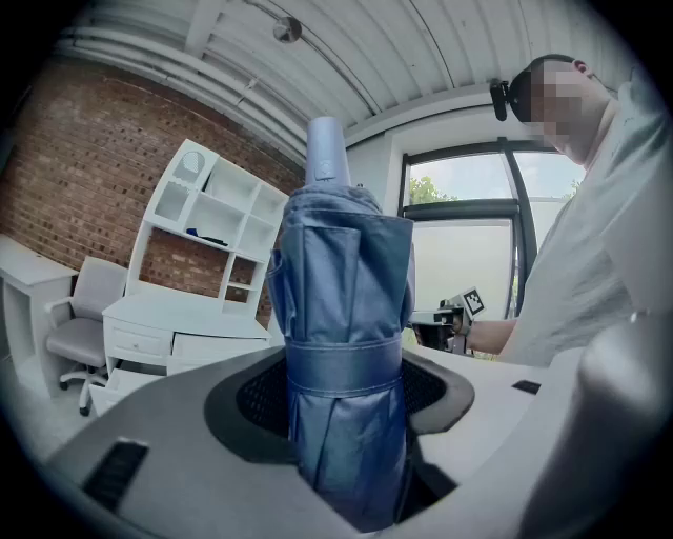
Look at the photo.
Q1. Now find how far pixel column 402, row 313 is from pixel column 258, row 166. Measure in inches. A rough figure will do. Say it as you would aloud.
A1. seventy-five inches

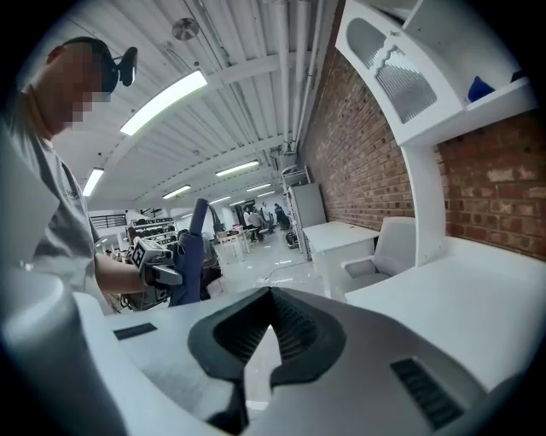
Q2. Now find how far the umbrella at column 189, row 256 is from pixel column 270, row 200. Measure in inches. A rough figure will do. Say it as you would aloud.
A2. one hundred sixty-three inches

